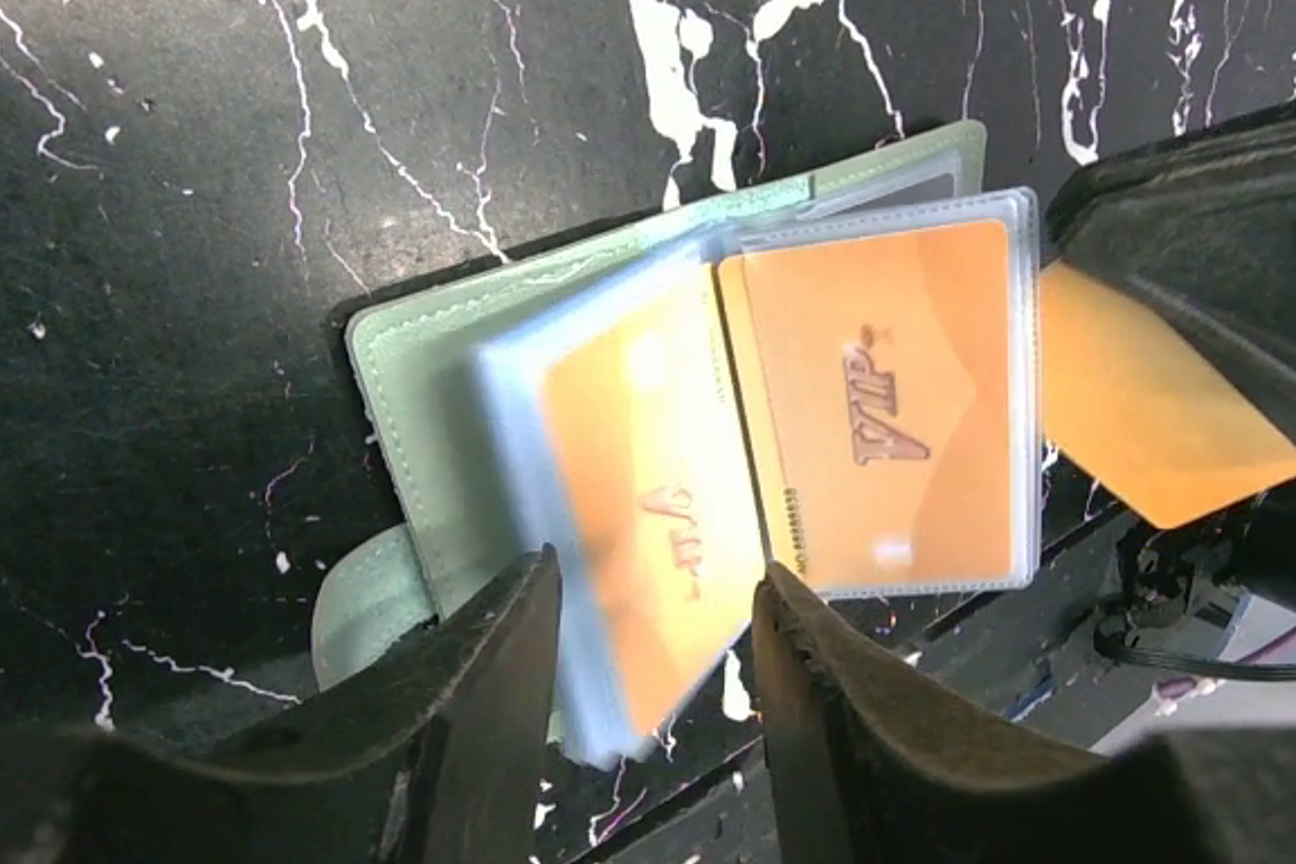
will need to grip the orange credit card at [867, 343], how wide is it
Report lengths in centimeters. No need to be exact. 5 cm
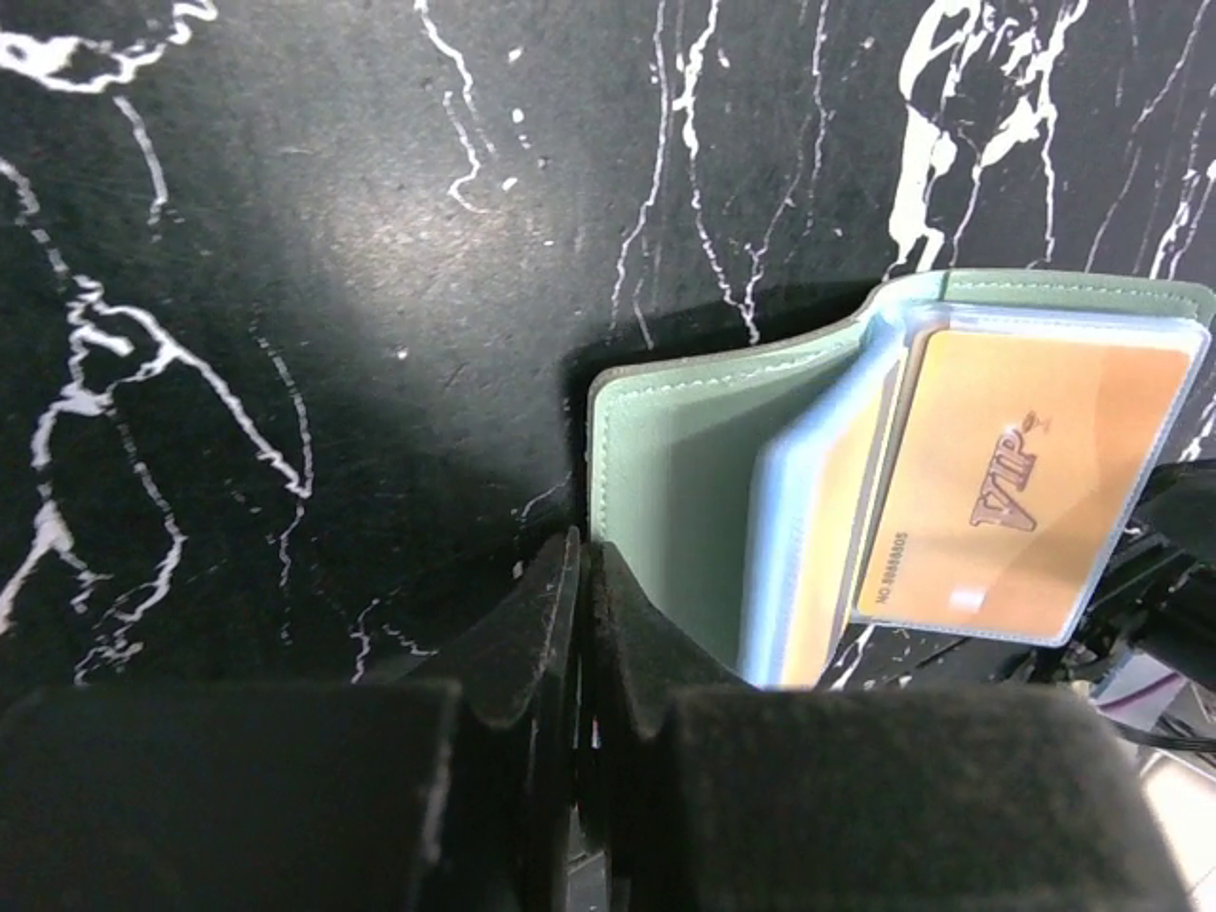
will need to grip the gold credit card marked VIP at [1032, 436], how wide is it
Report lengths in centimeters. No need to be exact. 5 cm
